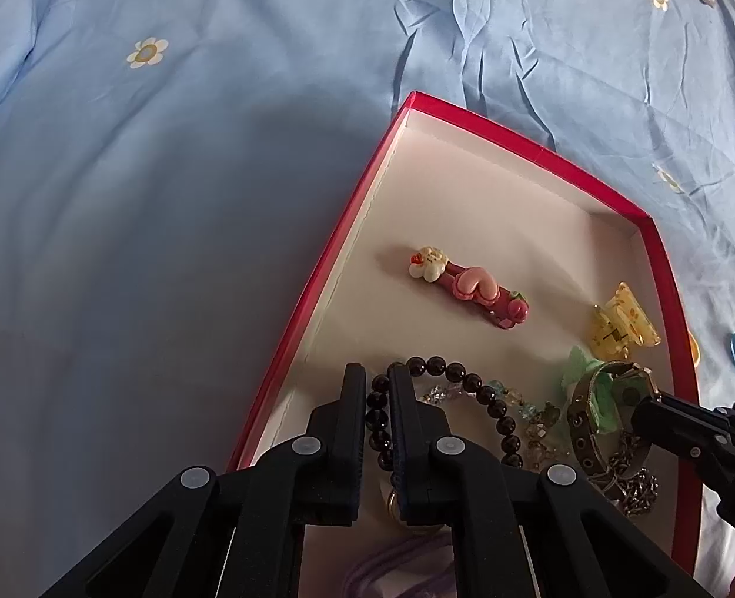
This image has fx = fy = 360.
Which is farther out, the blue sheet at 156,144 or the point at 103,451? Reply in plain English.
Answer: Farther: the blue sheet at 156,144
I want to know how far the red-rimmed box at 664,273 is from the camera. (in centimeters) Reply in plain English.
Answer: That's 19.0 cm.
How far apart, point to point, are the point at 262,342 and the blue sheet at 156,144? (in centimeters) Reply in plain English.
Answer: 16.6 cm or so.
